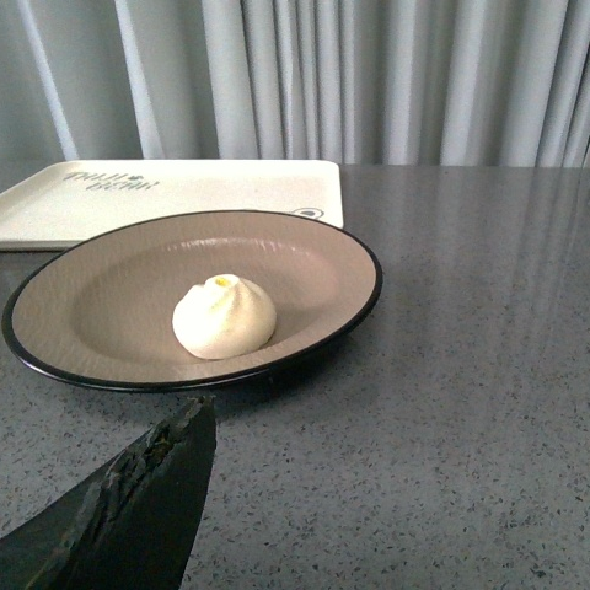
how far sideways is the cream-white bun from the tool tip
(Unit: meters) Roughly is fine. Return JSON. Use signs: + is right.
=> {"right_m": -0.08}
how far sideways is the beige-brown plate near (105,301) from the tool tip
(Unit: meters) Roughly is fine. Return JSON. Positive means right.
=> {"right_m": -0.17}
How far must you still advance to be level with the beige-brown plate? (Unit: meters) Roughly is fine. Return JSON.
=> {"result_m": 0.19}
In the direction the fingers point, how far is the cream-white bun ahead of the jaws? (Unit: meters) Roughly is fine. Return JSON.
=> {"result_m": 0.14}
